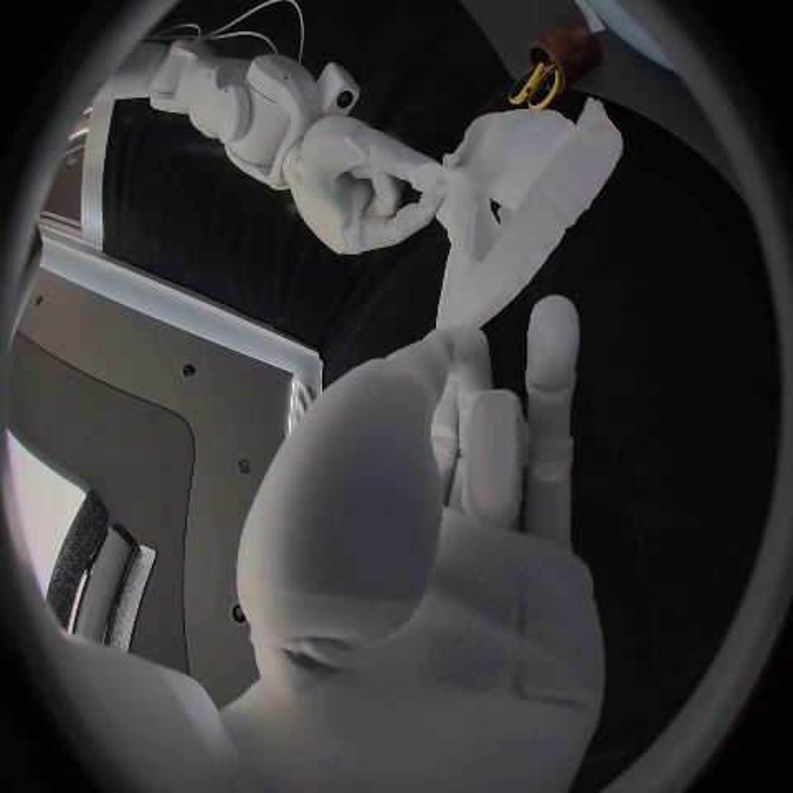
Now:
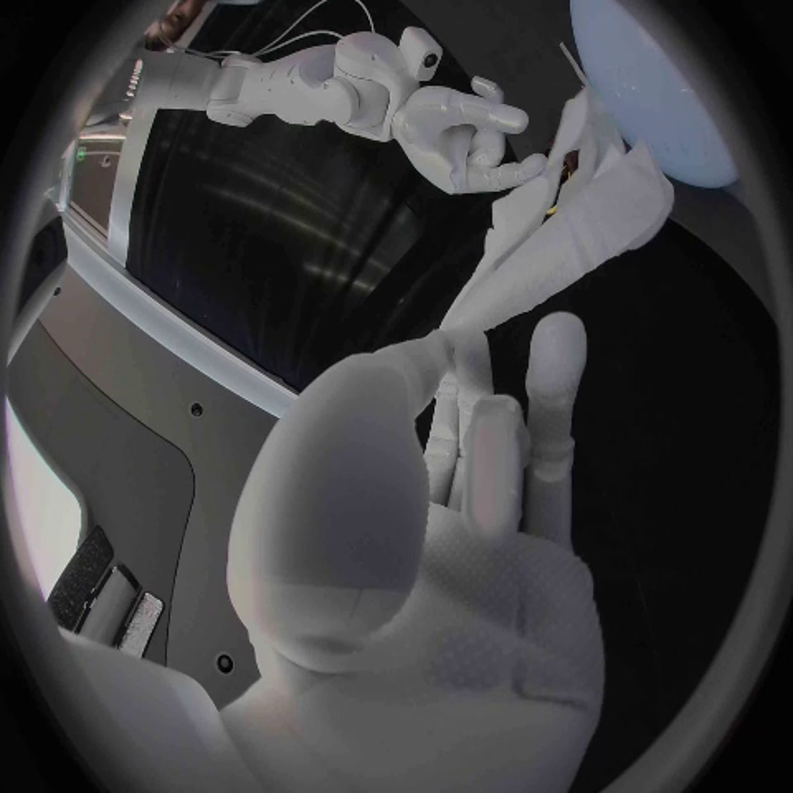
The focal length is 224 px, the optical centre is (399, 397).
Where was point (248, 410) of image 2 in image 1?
[240, 362]
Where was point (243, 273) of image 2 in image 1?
[222, 224]
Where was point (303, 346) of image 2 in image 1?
[290, 287]
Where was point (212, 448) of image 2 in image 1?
[207, 406]
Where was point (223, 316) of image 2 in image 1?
[206, 272]
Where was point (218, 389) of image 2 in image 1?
[208, 346]
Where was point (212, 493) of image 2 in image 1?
[211, 450]
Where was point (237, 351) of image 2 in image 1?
[223, 305]
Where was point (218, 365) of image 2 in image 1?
[206, 323]
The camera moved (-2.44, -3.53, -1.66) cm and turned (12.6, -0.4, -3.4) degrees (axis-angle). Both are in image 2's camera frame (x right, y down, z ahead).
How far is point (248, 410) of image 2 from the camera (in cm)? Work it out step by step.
Match in image 1: (240, 362)
Lens distortion: too large to triangulate
Estimated depth ~ 116.5 cm
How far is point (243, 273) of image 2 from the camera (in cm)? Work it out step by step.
Match in image 1: (222, 224)
Lens distortion: too large to triangulate
Estimated depth ~ 95.8 cm
